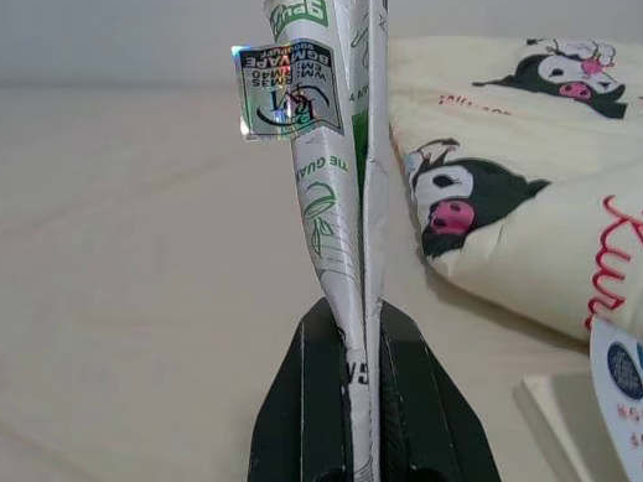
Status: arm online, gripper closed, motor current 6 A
Less than 300 mm from the camera: is that where the point at x=424, y=203 is? Answer in JSON. Answer: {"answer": false}
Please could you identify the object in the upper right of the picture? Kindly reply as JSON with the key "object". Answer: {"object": "cream cushion with cartoon print"}
which of the point at x=642, y=112 and the point at x=309, y=203 does the camera see from farther away
Answer in JSON. Answer: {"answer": "point at x=642, y=112"}
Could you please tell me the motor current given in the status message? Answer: 6 A
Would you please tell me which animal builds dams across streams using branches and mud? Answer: The beaver
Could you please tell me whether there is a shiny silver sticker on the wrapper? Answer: Yes, there is a shiny silver sticker on the wrapper.
need distance the flattened white wrapper at x=335, y=167 to the point at x=581, y=141
(in millimetres) A rough figure will do. Answer in JSON. Answer: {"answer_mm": 591}
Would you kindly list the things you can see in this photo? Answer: A white and green wrapper, black gripper fingers, a cream cushion with cartoon characters, a pale surface, and a white item with a printed label
Along the viewing direction, how far away is the flattened white wrapper at x=335, y=167? (in millimetres) A rough figure will do. Answer in JSON. Answer: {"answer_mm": 99}
